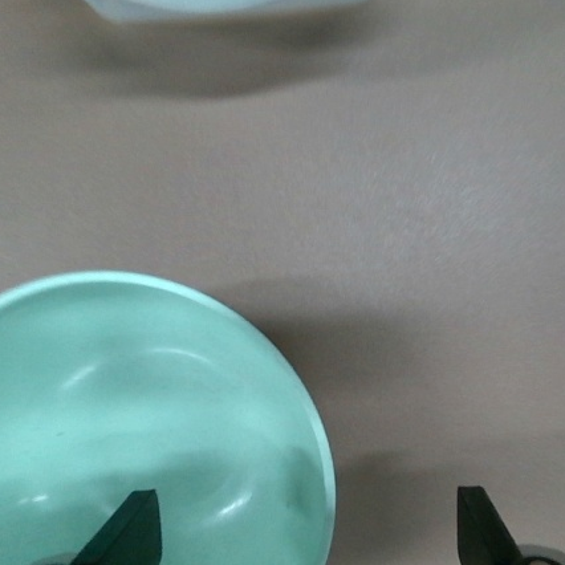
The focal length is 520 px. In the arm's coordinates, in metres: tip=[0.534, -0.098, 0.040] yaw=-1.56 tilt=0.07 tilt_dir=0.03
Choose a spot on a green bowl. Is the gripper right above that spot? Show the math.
Green bowl: at (101, 429)
Where the gripper would land: (312, 475)
Error right in the picture ≈ -0.083 m
Error up in the picture ≈ 0.013 m
Picture right, in the arm's axes = (cos(yaw), sin(yaw)) = (cos(-1.56), sin(-1.56)) = (0.011, -1.000)
Picture up, in the arm's axes = (-sin(yaw), cos(yaw)) = (1.000, 0.011)
Move = error right · picture right + error up · picture up = -0.083 · (0.011, -1.000) + 0.013 · (1.000, 0.011) = (0.012, 0.083) m
New position = tip + move = (0.534, -0.098) + (0.012, 0.083) = (0.546, -0.015) m
Length of the move = √(0.012² + 0.083²) = 0.084 m
Lined up (within 0.02 m)? 0.084 ≥ 0.02, so no
